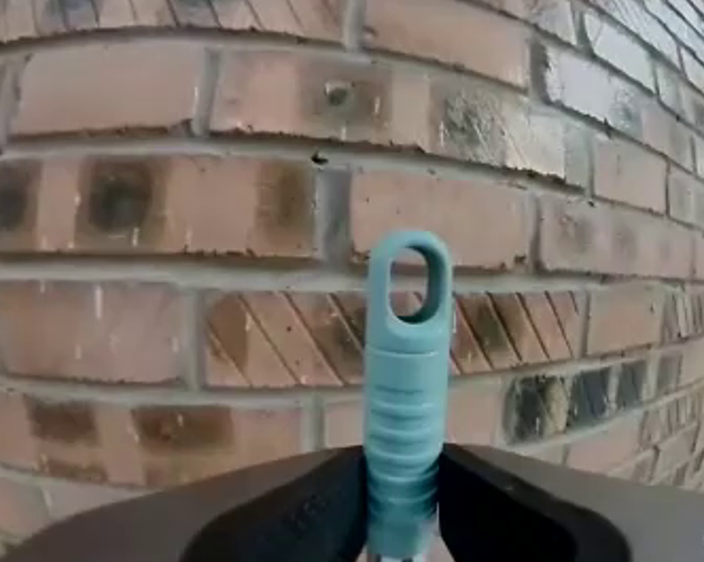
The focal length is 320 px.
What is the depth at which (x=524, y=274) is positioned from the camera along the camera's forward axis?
0.596ft

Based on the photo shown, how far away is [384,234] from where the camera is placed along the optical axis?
0.164m

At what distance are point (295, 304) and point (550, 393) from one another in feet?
0.603

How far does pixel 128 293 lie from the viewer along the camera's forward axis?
5.71 inches

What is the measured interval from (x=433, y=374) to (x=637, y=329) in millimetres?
251

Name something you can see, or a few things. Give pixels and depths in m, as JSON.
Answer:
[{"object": "brick wall", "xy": [149, 121], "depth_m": 0.141}]

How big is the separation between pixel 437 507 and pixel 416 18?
0.799ft

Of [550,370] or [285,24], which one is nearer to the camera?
[285,24]

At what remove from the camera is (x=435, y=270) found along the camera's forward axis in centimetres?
9.3

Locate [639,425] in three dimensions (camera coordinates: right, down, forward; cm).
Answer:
(27.7, 14.6, 22.3)

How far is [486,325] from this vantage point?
0.179 meters

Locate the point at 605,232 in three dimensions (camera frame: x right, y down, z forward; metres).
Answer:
(0.189, -0.038, 0.194)

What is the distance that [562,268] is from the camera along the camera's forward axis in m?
0.187

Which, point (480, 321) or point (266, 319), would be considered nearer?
point (266, 319)

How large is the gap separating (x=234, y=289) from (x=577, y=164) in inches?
9.20

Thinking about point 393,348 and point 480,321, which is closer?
point 393,348

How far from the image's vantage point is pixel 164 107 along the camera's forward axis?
141mm

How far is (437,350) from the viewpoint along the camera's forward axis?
0.293ft
